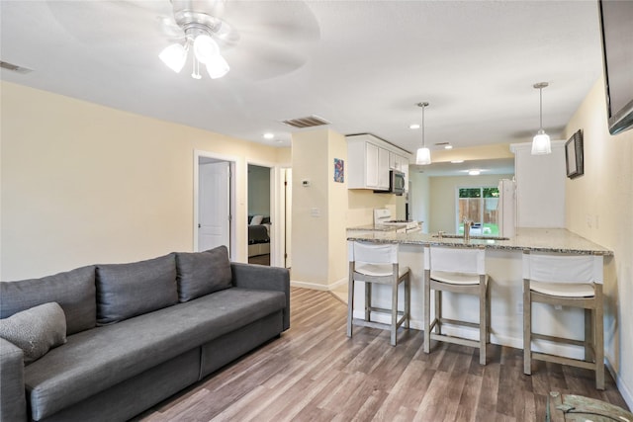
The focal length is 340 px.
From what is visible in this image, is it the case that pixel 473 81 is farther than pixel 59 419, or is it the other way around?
pixel 473 81

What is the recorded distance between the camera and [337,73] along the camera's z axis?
290cm

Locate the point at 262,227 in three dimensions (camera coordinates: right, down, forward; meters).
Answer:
(-1.35, 0.42, 8.61)

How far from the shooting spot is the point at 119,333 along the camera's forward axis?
2.19m

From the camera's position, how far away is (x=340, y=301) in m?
4.52

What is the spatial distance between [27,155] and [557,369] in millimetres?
4996

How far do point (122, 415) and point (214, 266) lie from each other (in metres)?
1.47

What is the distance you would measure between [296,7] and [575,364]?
2.93 meters

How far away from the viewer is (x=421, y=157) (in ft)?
12.2

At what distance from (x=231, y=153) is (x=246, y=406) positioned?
4223 millimetres

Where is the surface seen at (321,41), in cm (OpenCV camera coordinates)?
(4, -115, 232)

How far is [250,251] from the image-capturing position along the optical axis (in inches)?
320

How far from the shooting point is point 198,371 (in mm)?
2418

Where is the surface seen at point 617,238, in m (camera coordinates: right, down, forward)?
(2.12, 0.19, 2.41)

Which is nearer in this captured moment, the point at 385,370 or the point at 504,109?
the point at 385,370

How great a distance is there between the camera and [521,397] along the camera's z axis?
2.24 metres

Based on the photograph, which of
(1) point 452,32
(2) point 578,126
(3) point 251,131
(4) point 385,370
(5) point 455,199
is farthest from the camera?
(5) point 455,199

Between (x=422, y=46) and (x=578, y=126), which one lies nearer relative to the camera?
(x=422, y=46)

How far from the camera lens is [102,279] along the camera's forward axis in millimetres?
2463

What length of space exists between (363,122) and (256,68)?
236cm

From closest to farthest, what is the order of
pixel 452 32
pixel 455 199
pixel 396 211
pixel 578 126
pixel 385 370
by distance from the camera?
pixel 452 32 < pixel 385 370 < pixel 578 126 < pixel 396 211 < pixel 455 199

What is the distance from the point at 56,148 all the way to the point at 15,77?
2.35ft

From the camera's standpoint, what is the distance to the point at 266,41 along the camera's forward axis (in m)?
2.17
